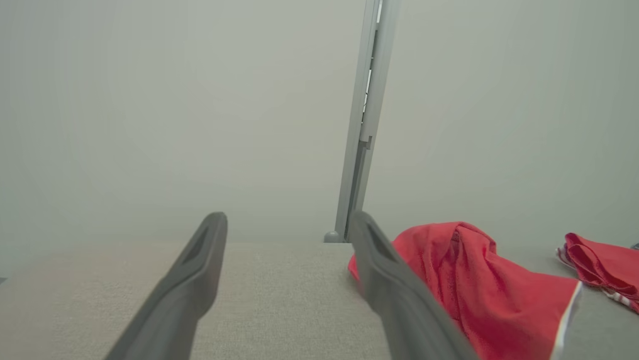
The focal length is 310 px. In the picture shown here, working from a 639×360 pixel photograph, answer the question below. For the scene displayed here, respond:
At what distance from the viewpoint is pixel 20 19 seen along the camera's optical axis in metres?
0.574

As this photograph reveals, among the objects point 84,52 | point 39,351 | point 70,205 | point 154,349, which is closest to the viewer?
point 154,349

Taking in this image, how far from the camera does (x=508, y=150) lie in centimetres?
86.1

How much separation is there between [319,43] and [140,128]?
1.455 ft

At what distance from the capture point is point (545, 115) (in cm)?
84.5

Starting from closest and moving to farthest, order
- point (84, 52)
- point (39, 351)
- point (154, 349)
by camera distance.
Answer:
point (154, 349)
point (39, 351)
point (84, 52)

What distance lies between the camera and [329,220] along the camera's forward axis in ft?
2.732

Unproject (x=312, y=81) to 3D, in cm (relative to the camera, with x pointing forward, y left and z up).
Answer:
(72.0, 1.6, 22.3)

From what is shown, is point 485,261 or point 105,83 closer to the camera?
point 485,261

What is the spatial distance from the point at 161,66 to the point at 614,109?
1.152 meters

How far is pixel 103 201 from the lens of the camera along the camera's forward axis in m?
0.709

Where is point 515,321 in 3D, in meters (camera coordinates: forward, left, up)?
(0.232, -0.145, -0.105)

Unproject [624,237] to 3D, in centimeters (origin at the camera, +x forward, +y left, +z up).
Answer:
(102.0, -97.8, -18.4)

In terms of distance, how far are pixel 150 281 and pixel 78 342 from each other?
0.103 m

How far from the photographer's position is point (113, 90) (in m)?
0.647

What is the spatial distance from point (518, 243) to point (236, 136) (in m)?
0.880

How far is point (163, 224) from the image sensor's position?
29.66 inches

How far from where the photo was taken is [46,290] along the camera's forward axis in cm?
32.2

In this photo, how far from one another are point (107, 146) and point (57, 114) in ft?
0.401

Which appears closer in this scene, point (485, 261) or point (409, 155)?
point (485, 261)

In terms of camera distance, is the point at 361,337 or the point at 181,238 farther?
the point at 181,238

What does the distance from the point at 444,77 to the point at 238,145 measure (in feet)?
1.697

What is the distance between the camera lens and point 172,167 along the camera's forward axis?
2.351 ft
